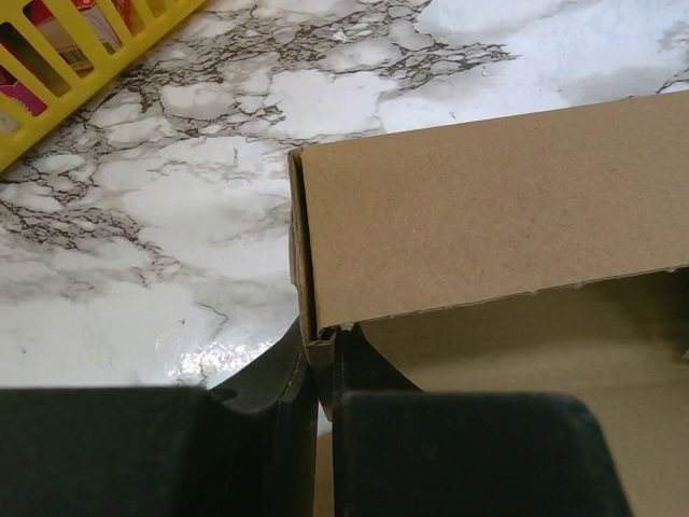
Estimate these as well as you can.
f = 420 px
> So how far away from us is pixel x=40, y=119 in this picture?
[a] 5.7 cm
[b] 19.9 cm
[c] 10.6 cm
b
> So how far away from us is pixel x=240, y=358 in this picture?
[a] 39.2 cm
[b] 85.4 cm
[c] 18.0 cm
c
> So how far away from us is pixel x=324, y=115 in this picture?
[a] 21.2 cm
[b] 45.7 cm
a
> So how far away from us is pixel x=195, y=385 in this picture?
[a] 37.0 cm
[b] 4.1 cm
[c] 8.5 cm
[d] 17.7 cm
d
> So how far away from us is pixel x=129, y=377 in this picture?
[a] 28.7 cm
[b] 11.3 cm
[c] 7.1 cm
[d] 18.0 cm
d
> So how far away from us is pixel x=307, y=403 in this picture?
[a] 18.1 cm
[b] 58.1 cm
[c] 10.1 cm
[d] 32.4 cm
c
